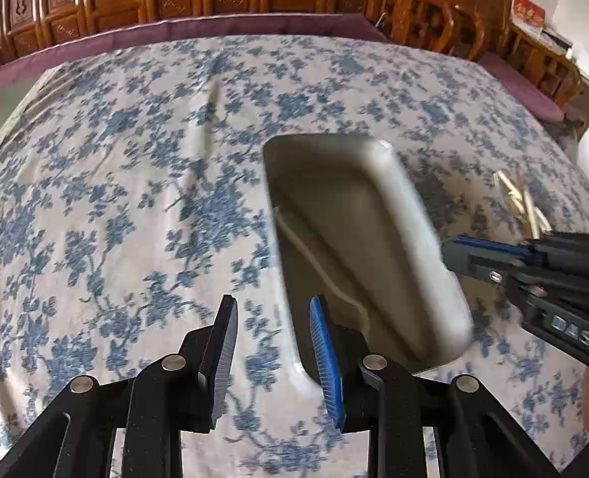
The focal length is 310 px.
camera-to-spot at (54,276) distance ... 21 cm
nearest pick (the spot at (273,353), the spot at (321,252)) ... the spot at (273,353)
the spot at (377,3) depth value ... 94 cm
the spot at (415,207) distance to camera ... 24 cm
